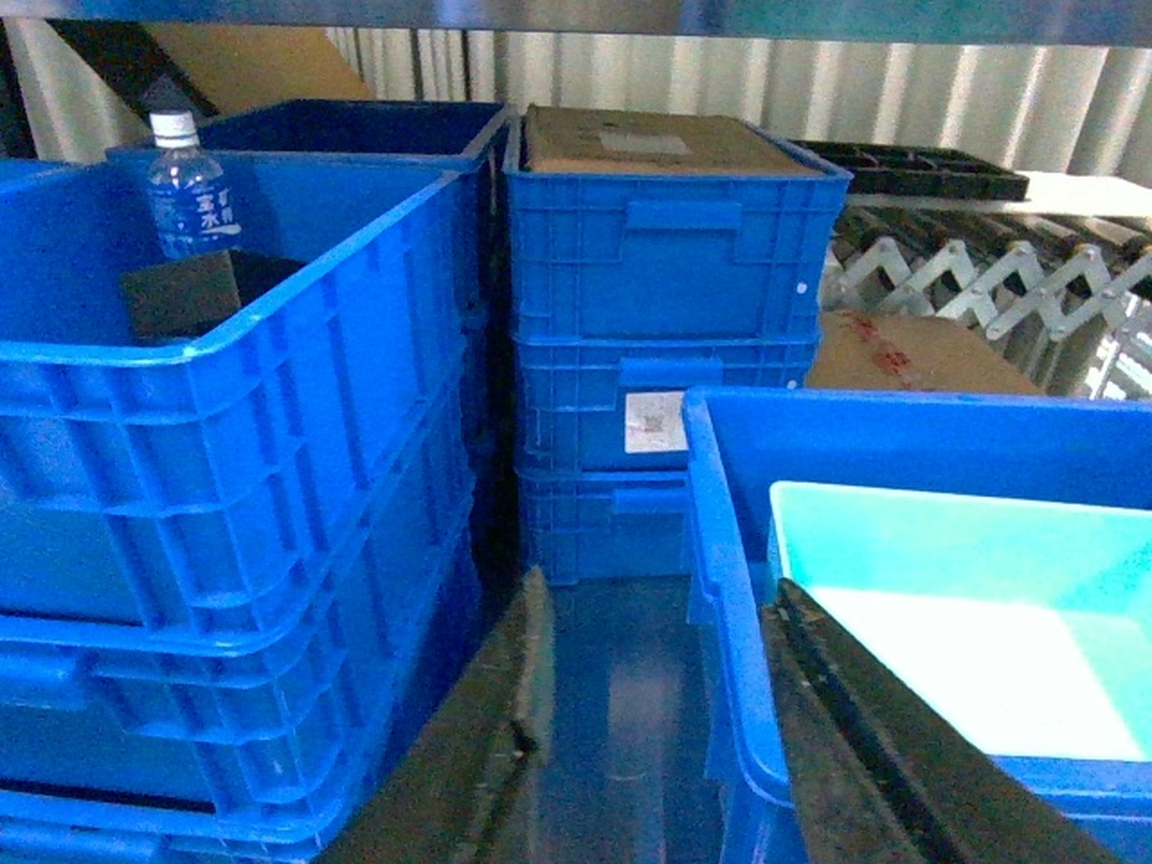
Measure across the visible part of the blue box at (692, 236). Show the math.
Physical size ≈ 29.7 cm
Edge pixels: (511, 230), (827, 242)
Size in pixels = sqrt((827 - 511)^2 + (242 - 230)^2) = 316 px
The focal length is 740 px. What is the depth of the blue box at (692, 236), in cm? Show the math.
Depth = focal length * physical size / size in pixels = 740 * 29.7 / 316 = 69.6 cm
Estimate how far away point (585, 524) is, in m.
0.828
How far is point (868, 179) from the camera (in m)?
1.262
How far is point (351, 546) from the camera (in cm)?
46.5
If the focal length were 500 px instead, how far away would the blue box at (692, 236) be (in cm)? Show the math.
Depth = focal length * physical size / size in pixels = 500 * 29.7 / 316 = 47.0 cm
